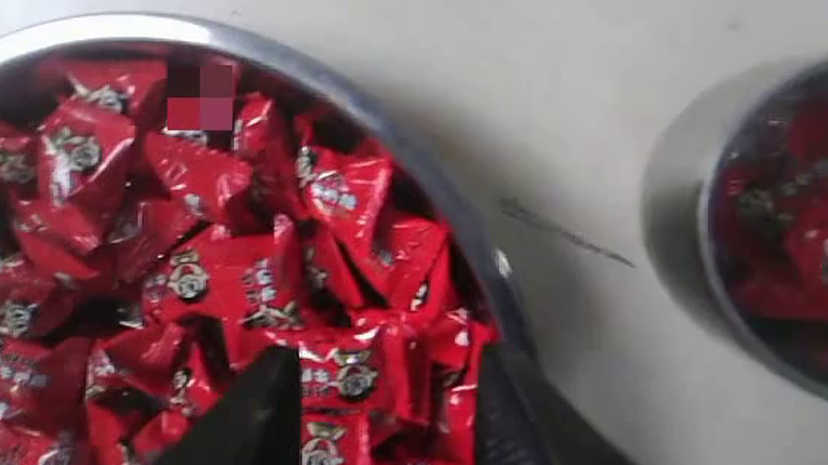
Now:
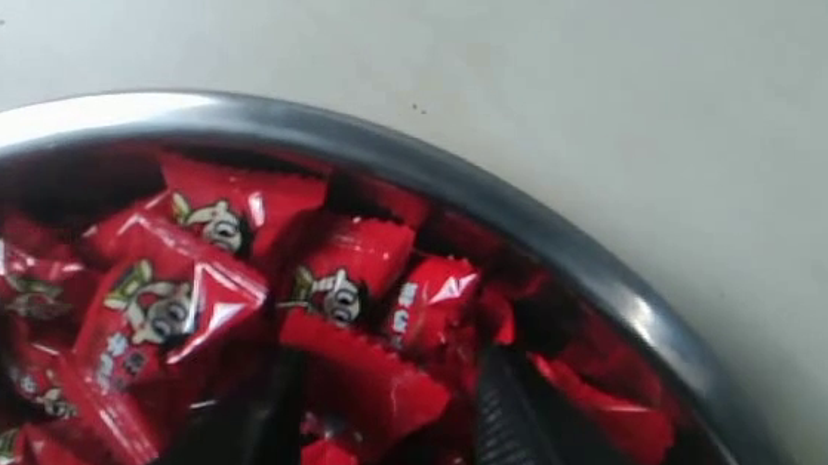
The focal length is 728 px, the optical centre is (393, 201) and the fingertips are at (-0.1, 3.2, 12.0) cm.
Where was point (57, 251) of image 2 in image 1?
[17, 132]
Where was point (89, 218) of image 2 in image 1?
[38, 117]
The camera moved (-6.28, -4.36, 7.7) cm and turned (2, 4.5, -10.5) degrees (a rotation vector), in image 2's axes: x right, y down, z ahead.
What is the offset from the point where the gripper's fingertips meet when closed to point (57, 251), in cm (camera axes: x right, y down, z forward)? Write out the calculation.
Same point in image 1: (17, 132)
Lens distortion: small
With the camera's turn undone = (17, 132) rotated by (-2, -4.5, 10.5) degrees = (-39, 80)
Disparity in y = 80 − 251 = -171 px
Pixels from centre = 80 − 201 = -121 px
Depth = (focal length × move down − pixels from centre × move ahead) / disparity = (728 × (-4.36) − (-121) × 7.7) / (-171) = (-3174.08 − (-931.7)) / (-171) = -2242.38 / (-171) = 13.1 cm
Right of the camera = (x − centre x) × depth / focal length = (57 − 393) × 13.1 / 728 = -6.0 cm
Down from the camera = (y − centre y) × depth / focal length = (251 − 201) × 13.1 / 728 = 0.9 cm
From the fingertips = (right, down, depth) − fingertips = (-6.0, 0.9, 13.1) − (-0.1, 3.2, 12.0) = (-5.9, -2.3, 1.1) cm
Would the fingertips close on that exact spot? no
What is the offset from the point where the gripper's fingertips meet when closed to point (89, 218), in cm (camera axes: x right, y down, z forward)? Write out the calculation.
Same point in image 1: (38, 117)
Lens distortion: small
With the camera's turn undone = (38, 117) rotated by (-2, -4.5, 10.5) degrees = (-13, 69)
Disparity in y = 69 − 218 = -149 px
Pixels from centre = 69 − 201 = -132 px
Depth = (focal length × move down − pixels from centre × move ahead) / disparity = (728 × (-4.36) − (-132) × 7.7) / (-149) = (-3174.08 − (-1016.4)) / (-149) = -2157.68 / (-149) = 14.5 cm
Right of the camera = (x − centre x) × depth / focal length = (89 − 393) × 14.5 / 728 = -6.1 cm
Down from the camera = (y − centre y) × depth / focal length = (218 − 201) × 14.5 / 728 = 0.3 cm
From the fingertips = (right, down, depth) − fingertips = (-6.1, 0.3, 14.5) − (-0.1, 3.2, 12.0) = (-6.0, -2.9, 2.5) cm
Would the fingertips close on that exact spot? no
